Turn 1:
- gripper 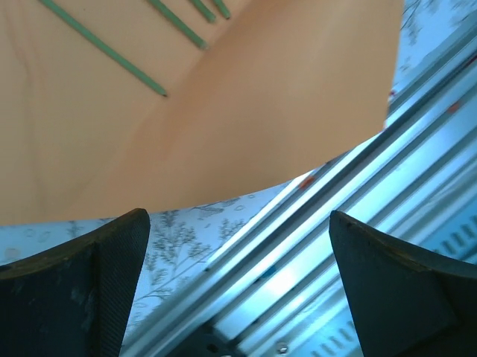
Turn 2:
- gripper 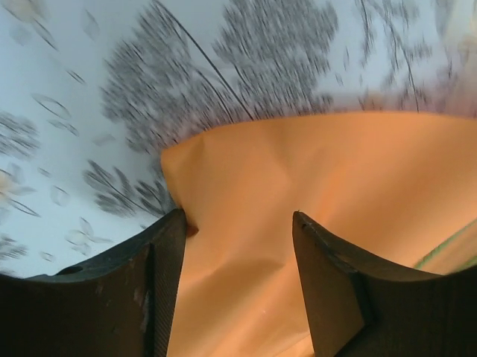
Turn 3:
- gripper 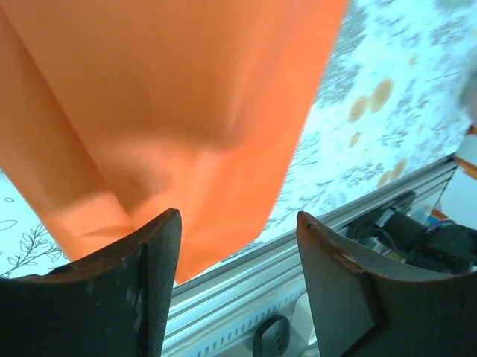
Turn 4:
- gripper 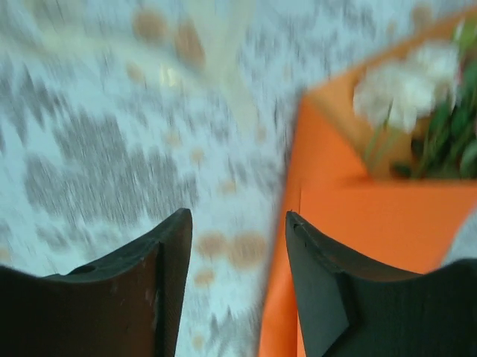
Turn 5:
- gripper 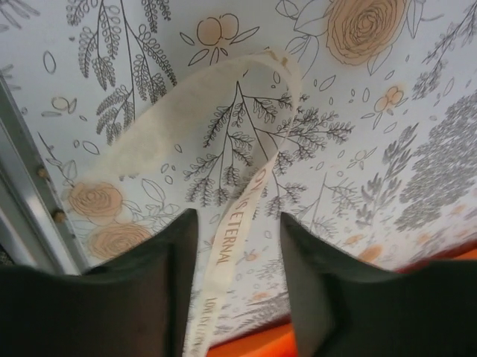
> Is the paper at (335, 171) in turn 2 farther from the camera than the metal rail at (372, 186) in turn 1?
No
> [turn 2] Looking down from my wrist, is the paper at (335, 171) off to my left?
No
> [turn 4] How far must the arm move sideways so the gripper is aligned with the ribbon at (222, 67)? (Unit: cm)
1.6 cm left
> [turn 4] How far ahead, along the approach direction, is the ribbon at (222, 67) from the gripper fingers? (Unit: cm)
17.8 cm
